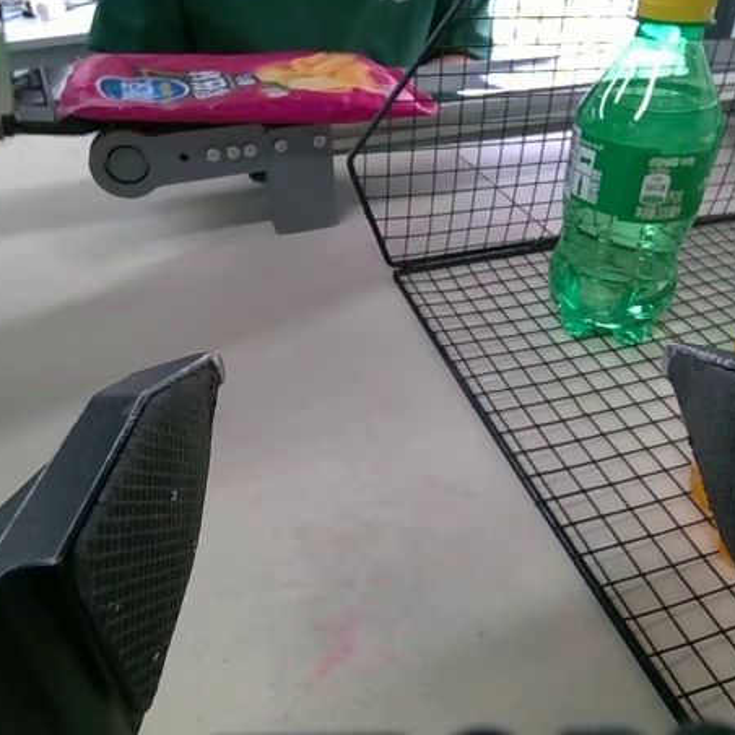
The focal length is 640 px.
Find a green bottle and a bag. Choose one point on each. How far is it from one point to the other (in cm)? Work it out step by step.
Green bottle: at (649, 121), depth ≈ 26.8 cm
Bag: at (282, 88), depth ≈ 39.4 cm
Offset in the image plane ≈ 18.5 cm
Depth offset = 39.4 − 26.8 = 12.6 cm
Distance = √(offset in the image plane² + depth offset²) = √(18.5² + 12.6²) = 22.4 cm
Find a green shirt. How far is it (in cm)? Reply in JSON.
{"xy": [376, 7], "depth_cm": 74.1}
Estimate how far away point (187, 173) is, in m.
0.386
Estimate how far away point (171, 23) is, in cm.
69.9
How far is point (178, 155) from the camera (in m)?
0.379
